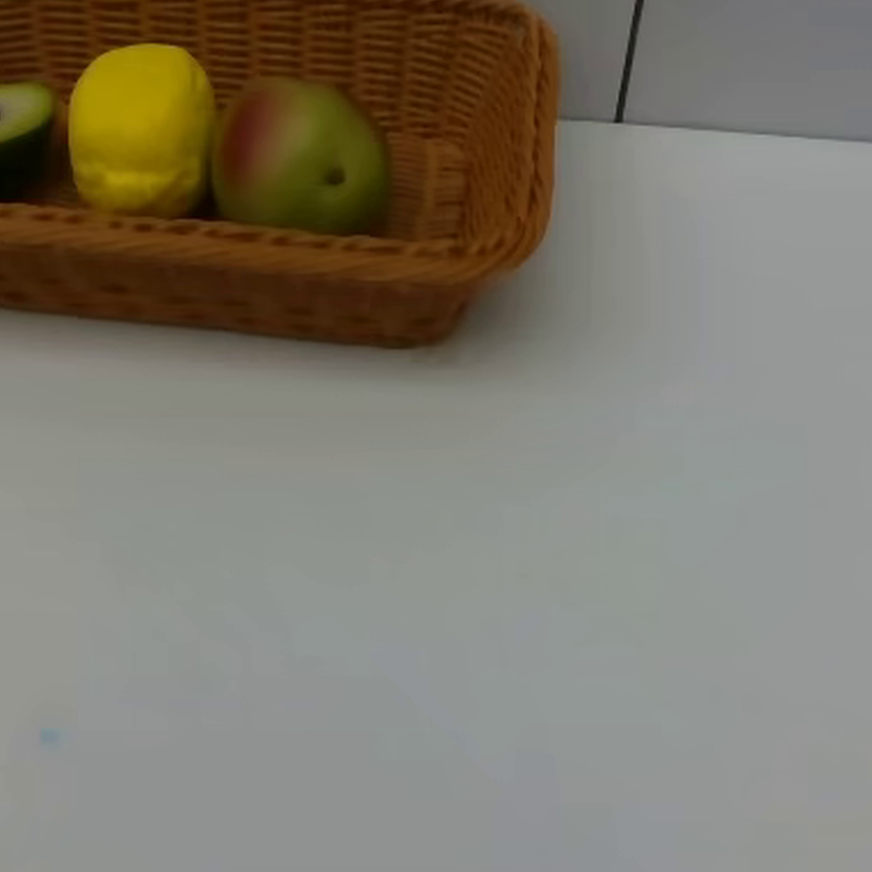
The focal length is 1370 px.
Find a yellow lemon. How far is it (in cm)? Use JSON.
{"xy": [144, 97], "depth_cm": 54.4}
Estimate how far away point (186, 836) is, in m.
0.413
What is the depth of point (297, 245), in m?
0.498
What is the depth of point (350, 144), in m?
0.523
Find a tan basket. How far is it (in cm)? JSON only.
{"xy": [453, 71], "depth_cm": 63.0}
